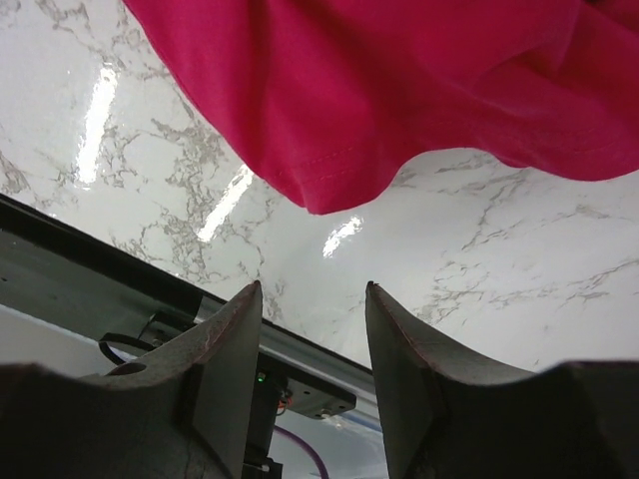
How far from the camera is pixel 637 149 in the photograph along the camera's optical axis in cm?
11.2

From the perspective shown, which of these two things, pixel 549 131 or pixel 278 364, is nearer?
pixel 549 131

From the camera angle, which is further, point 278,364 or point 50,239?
point 278,364

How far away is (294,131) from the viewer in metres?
0.144

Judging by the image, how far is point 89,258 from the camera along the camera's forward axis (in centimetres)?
27.0

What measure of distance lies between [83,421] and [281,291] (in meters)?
0.218

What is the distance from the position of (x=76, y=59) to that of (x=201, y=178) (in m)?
0.070

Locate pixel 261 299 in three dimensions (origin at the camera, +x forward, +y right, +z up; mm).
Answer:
(152, -22, -23)

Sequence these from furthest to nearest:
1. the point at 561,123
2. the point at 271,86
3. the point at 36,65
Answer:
the point at 36,65, the point at 271,86, the point at 561,123

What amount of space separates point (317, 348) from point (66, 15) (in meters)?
0.258

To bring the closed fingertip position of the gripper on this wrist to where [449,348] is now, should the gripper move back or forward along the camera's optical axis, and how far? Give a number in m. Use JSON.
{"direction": "back", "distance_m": 0.063}

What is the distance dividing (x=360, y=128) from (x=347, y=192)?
0.087ft

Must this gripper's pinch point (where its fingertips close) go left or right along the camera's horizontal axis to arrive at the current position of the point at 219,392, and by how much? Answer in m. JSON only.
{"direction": "left", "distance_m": 0.020}

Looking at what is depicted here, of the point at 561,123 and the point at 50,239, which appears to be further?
the point at 50,239

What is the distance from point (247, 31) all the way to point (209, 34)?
0.040 ft

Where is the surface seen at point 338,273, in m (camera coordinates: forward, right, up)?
(0.236, 0.013, -0.020)

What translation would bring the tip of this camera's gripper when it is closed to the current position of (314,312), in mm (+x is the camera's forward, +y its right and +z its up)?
(124, -1, -30)

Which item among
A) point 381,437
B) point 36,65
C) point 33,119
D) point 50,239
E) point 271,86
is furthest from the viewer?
point 381,437

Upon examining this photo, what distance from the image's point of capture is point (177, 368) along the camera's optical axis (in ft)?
0.241

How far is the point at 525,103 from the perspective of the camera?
11.2cm

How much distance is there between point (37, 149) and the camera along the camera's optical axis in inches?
7.84

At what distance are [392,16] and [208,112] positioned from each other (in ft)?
0.244

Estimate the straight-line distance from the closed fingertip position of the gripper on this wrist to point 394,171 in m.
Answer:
0.058

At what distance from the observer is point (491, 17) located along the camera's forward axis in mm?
99

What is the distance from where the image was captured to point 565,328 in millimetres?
242

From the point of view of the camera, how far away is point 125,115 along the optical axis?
0.176m

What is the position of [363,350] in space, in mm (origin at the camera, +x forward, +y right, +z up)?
(303, 36, -86)
